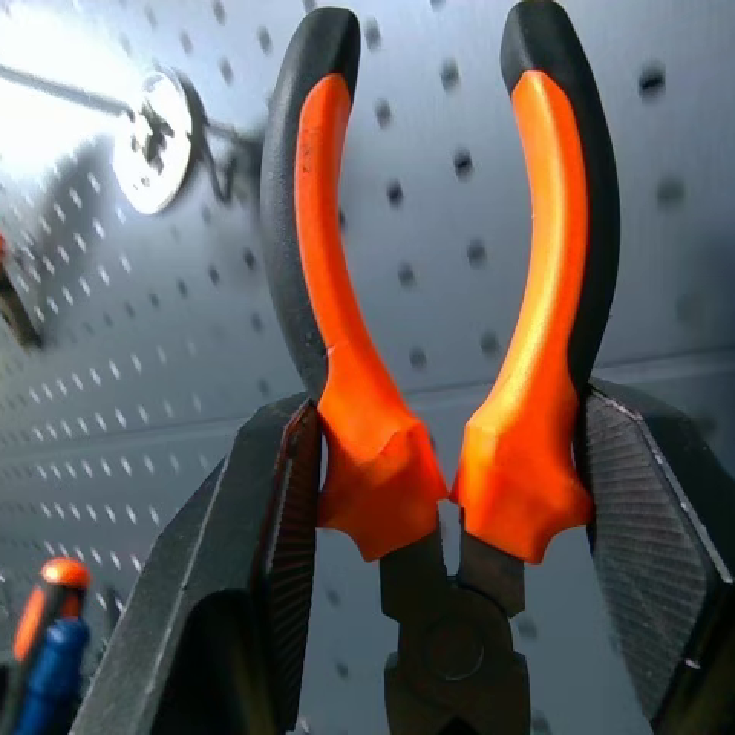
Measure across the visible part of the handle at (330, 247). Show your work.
Real span ≈ 7.7 cm
Endpoints: (292, 40), (387, 552)
Apparent span = √((387 - 292)² + (552 - 40)²) = 521 px
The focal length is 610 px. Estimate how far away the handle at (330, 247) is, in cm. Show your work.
Depth = focal length · real span / apparent span = 610 · 7.7 / 521 = 9.0 cm
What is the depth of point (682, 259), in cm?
12.6
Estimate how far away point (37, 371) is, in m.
0.348
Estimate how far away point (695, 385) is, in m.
0.126
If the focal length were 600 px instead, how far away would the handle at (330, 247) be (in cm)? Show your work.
Depth = focal length · real span / apparent span = 600 · 7.7 / 521 = 8.9 cm
